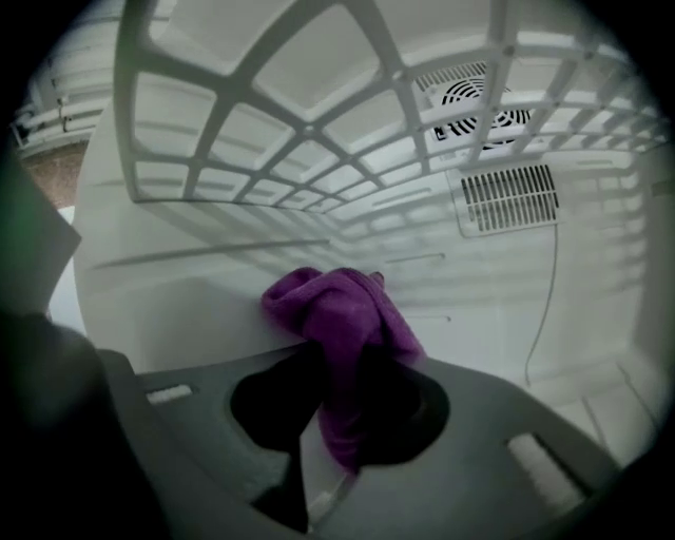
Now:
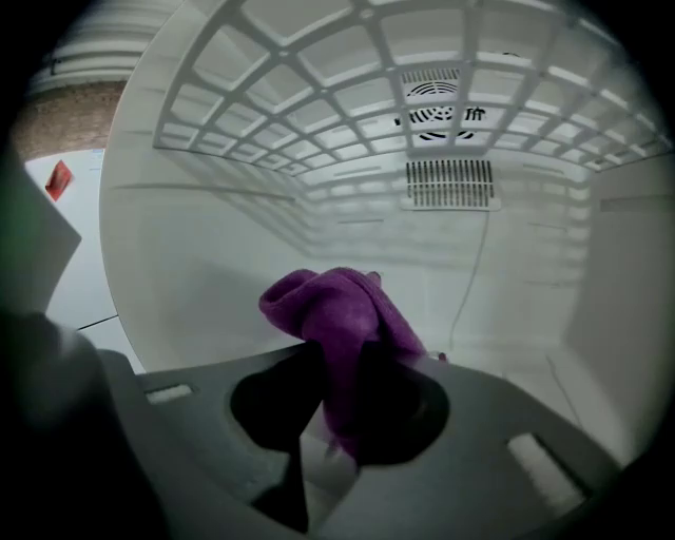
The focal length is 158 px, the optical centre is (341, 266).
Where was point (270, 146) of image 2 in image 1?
[297, 178]
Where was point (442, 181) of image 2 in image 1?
[505, 197]
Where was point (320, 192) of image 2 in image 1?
[358, 228]
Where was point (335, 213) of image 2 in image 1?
[381, 251]
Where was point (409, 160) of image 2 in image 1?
[464, 176]
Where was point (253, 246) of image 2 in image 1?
hidden
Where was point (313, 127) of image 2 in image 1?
[360, 144]
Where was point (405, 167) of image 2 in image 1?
[460, 184]
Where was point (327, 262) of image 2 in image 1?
hidden
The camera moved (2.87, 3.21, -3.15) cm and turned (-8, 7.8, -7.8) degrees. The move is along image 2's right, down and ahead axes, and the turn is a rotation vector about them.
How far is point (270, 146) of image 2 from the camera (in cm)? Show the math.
Match in image 1: (297, 178)
Lens distortion: too large to triangulate
Depth by eye ~ 10.5 cm
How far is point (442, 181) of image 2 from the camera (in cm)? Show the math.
Match in image 1: (505, 197)
Lens distortion: too large to triangulate
Depth by eye ~ 13.0 cm
